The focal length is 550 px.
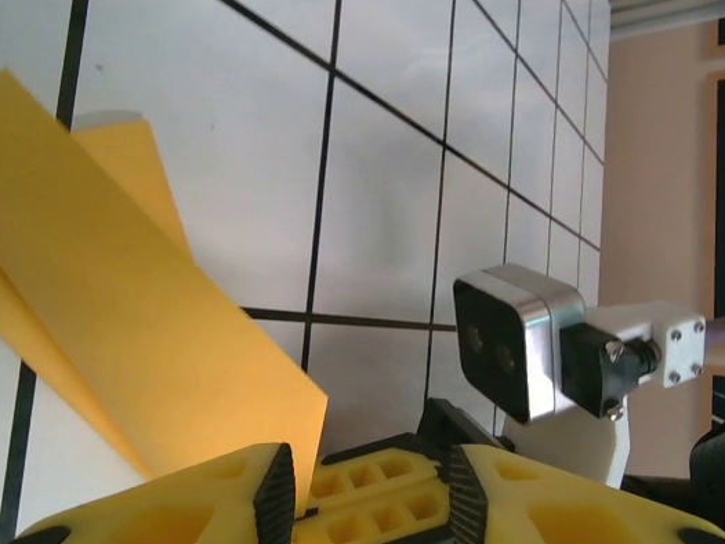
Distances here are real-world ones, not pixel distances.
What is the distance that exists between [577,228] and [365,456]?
16.86 inches

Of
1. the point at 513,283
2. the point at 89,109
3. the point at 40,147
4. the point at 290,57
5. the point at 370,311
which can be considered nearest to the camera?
the point at 40,147

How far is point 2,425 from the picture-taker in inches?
4.93

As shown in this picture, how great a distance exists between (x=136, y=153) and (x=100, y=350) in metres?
0.055

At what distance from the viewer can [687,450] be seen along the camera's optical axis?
23.88 inches

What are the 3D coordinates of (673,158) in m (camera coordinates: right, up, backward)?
(0.373, 0.137, -0.648)

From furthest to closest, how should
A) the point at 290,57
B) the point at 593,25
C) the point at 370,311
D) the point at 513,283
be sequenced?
the point at 593,25 > the point at 370,311 > the point at 290,57 > the point at 513,283

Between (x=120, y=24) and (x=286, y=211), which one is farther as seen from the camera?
(x=286, y=211)

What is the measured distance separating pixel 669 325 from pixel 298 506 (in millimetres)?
118

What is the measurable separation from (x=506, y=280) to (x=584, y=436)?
55 mm

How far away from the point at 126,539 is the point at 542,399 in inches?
4.98

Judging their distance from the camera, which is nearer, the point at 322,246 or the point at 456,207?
the point at 322,246

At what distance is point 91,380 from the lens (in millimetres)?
131

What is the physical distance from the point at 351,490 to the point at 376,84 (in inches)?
6.77

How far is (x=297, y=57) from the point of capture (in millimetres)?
204

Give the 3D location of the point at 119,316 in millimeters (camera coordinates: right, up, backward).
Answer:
(-57, -11, -128)

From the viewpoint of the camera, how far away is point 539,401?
0.163 m

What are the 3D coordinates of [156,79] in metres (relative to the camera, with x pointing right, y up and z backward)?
(-0.059, 0.055, -0.156)

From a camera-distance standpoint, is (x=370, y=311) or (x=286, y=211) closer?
(x=286, y=211)

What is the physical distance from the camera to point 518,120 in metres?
0.399

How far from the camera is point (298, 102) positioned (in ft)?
0.673

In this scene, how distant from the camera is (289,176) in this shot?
20.1 cm

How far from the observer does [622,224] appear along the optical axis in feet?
2.186
